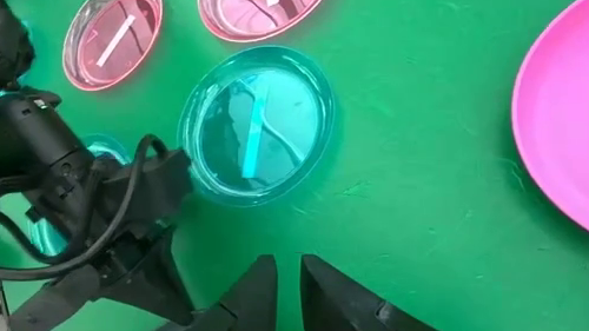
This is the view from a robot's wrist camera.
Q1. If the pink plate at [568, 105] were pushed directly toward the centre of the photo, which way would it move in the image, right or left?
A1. left

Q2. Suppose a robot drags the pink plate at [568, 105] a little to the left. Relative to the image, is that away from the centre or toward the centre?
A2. toward the centre

